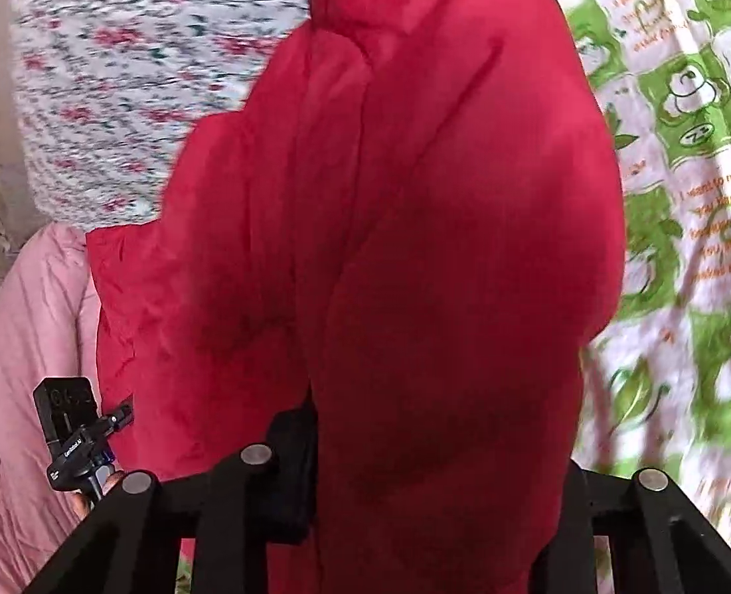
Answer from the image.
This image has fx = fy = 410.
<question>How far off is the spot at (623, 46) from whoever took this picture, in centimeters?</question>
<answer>about 12.0cm</answer>
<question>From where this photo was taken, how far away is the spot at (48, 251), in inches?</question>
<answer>about 26.4in</answer>
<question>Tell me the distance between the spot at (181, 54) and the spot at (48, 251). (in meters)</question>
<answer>about 0.650m</answer>
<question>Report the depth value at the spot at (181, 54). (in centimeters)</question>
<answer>about 29.0cm</answer>
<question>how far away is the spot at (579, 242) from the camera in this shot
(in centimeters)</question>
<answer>about 6.2cm</answer>
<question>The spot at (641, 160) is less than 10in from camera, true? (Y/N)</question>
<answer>Y</answer>
